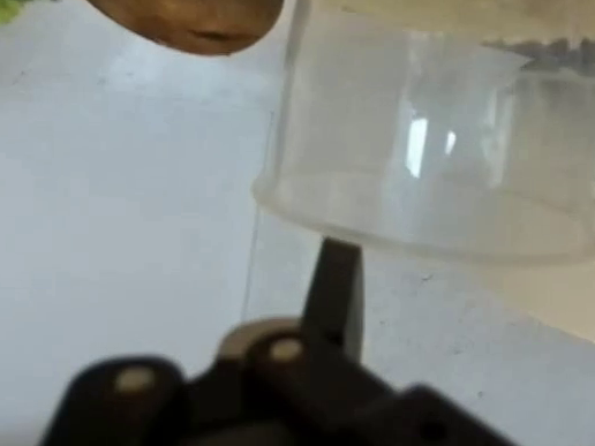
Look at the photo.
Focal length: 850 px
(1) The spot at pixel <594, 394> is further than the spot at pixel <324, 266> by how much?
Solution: 0.841 m
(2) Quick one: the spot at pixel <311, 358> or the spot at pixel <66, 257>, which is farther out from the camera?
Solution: the spot at pixel <66, 257>
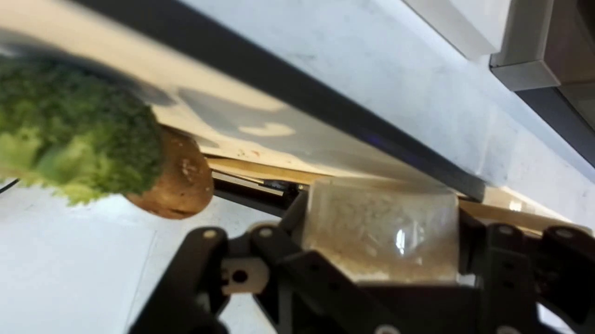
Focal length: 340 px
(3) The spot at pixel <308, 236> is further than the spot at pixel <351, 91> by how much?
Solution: 0.028 m
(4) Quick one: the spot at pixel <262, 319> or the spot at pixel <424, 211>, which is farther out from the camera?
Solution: the spot at pixel <262, 319>
